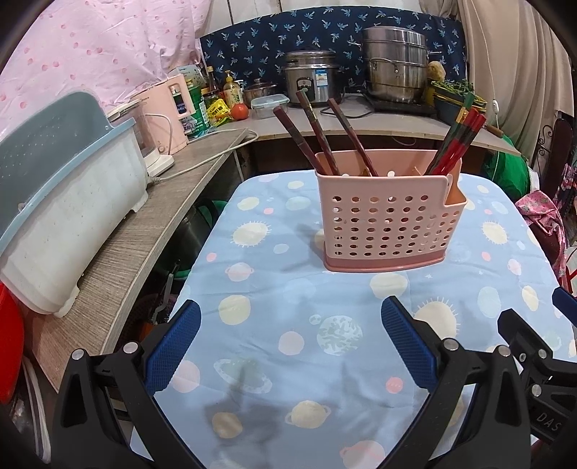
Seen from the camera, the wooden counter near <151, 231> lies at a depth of 12.7 inches.
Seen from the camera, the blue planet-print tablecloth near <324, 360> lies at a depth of 8.3 inches.
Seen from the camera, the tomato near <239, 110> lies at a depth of 31.7 inches.
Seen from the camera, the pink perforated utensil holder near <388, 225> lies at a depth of 9.0 inches.
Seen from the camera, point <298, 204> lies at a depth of 16.3 inches.
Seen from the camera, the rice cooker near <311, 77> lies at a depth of 28.3 inches.
